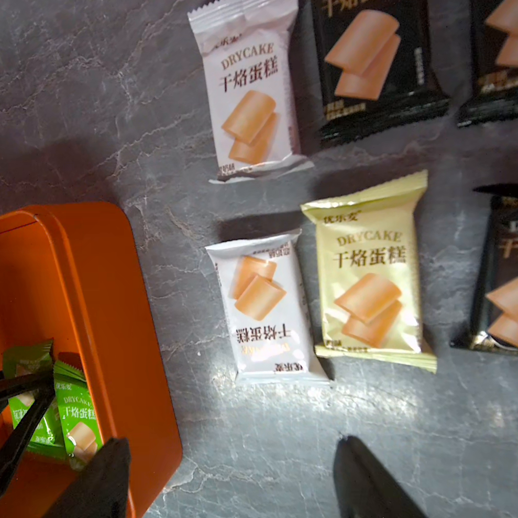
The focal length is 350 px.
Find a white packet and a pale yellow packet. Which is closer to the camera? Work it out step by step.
White packet: at (256, 265), depth ≈ 18.7 cm
Pale yellow packet: at (367, 250), depth ≈ 16.4 cm
Comparison: 16.4 < 18.7
Closer to the camera: pale yellow packet
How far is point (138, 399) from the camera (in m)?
0.21
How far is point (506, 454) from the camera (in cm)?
16.8
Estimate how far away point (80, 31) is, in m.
0.22
